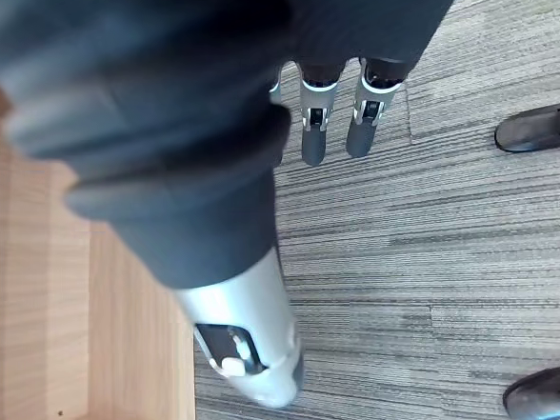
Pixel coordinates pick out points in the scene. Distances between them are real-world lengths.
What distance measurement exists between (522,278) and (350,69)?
51.4 centimetres

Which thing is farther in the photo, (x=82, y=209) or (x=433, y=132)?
(x=433, y=132)

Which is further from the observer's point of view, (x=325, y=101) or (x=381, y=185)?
(x=381, y=185)

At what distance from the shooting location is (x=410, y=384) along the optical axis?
52.0 cm

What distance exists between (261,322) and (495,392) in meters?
0.61

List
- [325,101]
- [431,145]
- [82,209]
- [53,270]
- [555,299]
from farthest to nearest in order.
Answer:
[53,270] > [431,145] > [555,299] > [325,101] > [82,209]

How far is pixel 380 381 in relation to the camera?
543mm

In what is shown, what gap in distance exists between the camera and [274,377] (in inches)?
2.77

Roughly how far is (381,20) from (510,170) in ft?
1.83

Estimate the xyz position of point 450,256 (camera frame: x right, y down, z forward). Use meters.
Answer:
(0.305, 0.084, 0.519)

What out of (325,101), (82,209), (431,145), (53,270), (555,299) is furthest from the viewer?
(53,270)

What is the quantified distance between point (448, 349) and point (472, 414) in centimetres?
11.0

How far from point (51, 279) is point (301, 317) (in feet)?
2.29

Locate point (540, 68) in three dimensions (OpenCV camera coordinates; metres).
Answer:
(0.432, -0.235, 0.489)

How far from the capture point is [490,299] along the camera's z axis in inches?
19.00

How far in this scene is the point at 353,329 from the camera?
0.58 meters

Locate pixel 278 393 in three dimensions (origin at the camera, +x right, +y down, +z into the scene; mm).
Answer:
(-1, 51, 77)

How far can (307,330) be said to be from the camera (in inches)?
24.52

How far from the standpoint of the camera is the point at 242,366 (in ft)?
0.21

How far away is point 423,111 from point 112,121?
634mm

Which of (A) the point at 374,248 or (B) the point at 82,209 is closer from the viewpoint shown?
(B) the point at 82,209

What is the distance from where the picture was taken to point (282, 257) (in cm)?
67.1

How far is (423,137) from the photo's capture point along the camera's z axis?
56.5 centimetres
